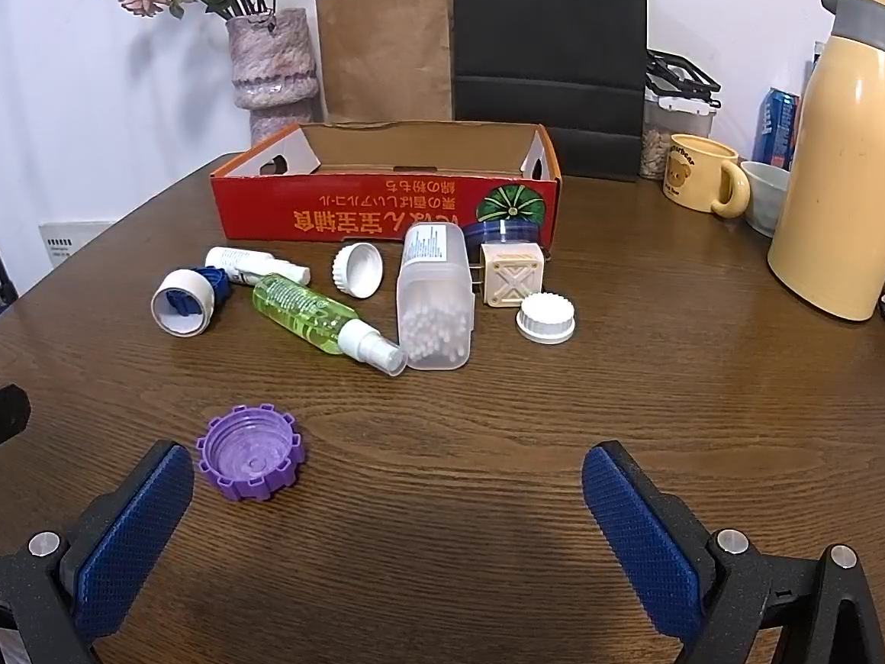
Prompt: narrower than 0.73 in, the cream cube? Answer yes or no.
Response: no

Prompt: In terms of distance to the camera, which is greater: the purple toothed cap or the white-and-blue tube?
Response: That would be the white-and-blue tube.

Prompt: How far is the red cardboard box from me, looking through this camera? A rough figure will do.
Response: 16 in from the camera.

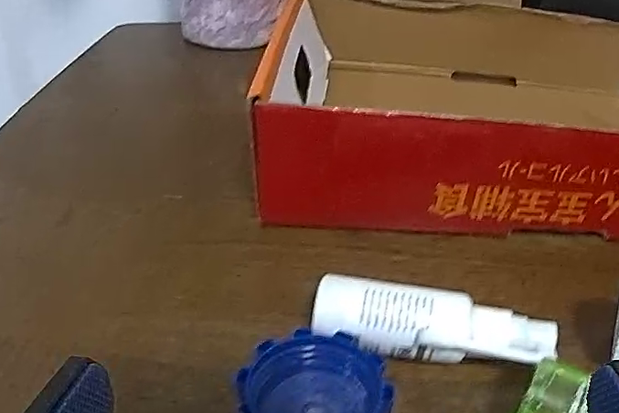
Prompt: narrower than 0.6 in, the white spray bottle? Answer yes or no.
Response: no

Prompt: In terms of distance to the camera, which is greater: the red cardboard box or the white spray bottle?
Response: That would be the red cardboard box.

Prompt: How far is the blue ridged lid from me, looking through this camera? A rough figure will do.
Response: 7 in from the camera.

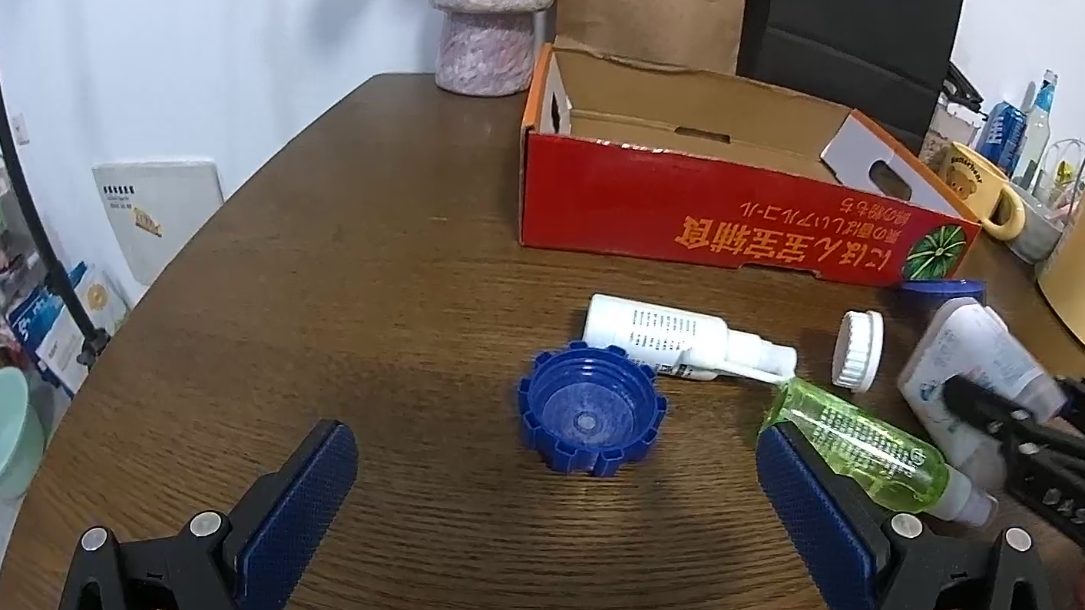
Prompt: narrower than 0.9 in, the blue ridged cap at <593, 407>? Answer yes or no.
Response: no

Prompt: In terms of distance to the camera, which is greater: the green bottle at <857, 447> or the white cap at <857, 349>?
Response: That would be the white cap.

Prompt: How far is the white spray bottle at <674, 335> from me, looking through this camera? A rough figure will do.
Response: 7 in from the camera.

